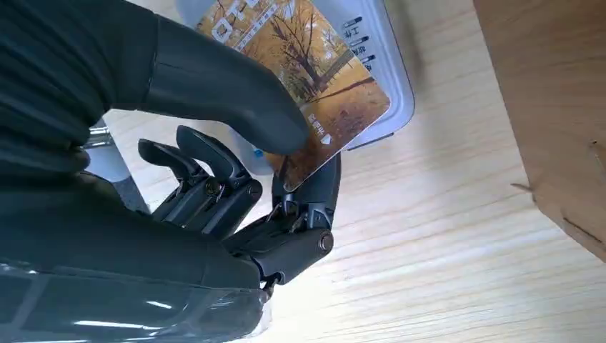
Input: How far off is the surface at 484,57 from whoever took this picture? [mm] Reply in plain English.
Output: The photo places the surface at 484,57 at a depth of 150 millimetres.
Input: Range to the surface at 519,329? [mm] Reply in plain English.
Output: The depth at the surface at 519,329 is 186 millimetres.
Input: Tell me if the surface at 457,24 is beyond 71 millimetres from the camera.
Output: Yes.
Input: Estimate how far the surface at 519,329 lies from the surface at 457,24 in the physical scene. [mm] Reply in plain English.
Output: A straight line from the surface at 457,24 to the surface at 519,329 would be 180 millimetres long.
